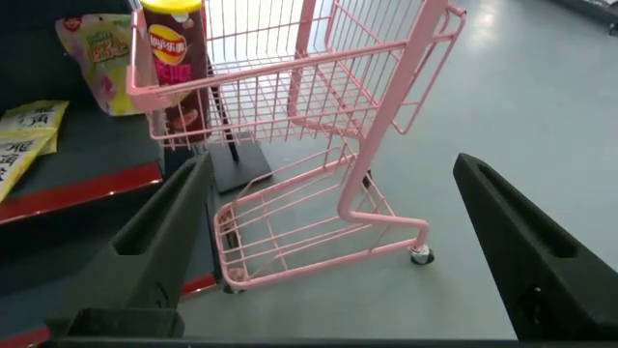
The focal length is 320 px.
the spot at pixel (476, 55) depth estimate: 188.7 centimetres
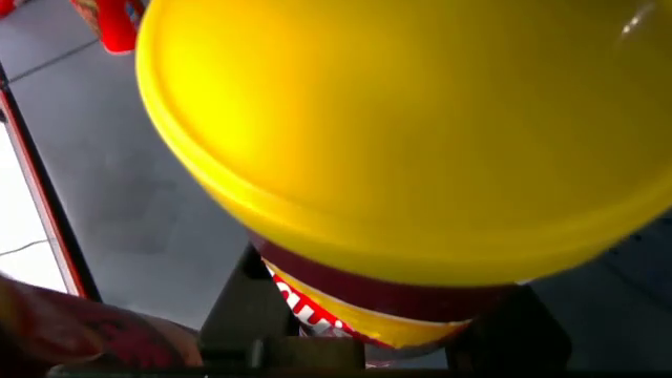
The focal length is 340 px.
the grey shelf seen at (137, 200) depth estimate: 28.9 centimetres
